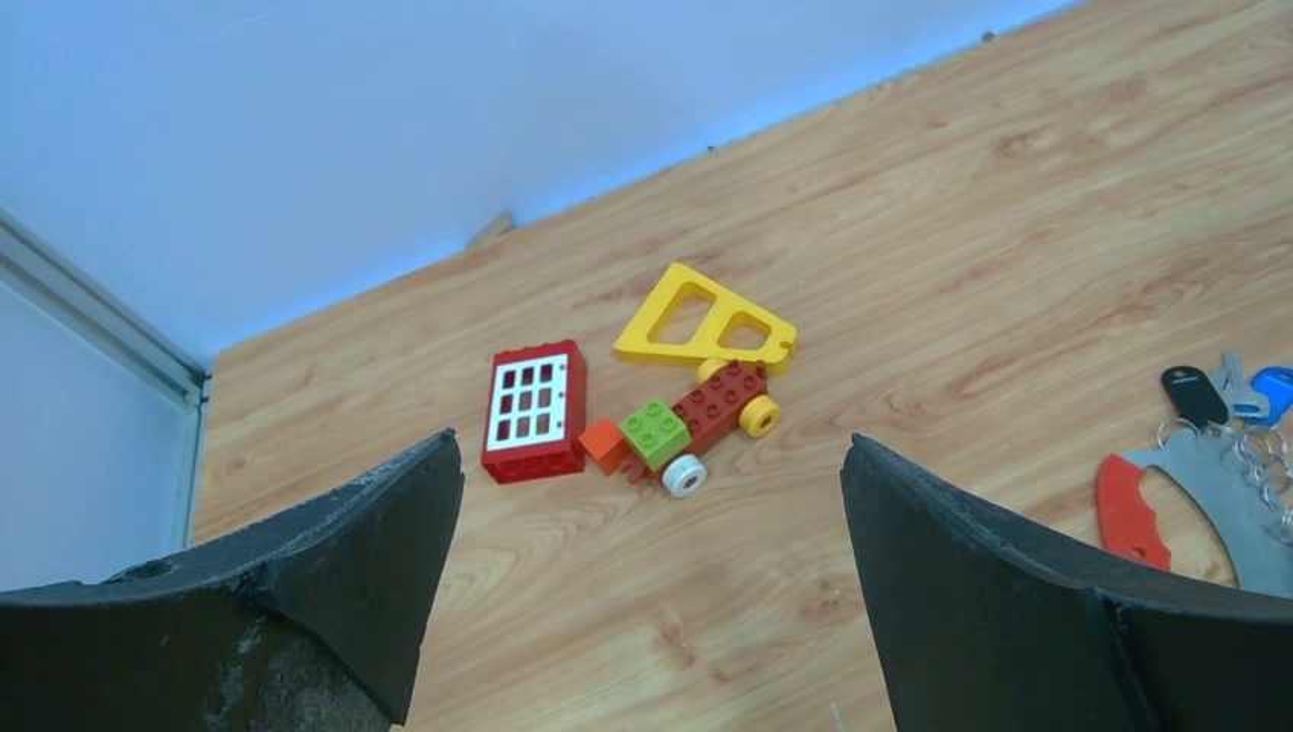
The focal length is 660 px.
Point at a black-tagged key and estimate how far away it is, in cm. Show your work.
Position in the image: (1191, 392)
Edge pixels: (1177, 367), (1212, 424)
Size in the image = √((1212 − 1177)² + (424 − 367)²) = 67 px
Real size ≈ 4.1 cm
Depth = focal length × real size / size in the image = 660 × 4.1 / 67 = 40.4 cm
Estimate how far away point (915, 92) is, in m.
0.638
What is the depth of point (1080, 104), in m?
0.576
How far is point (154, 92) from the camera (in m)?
0.477
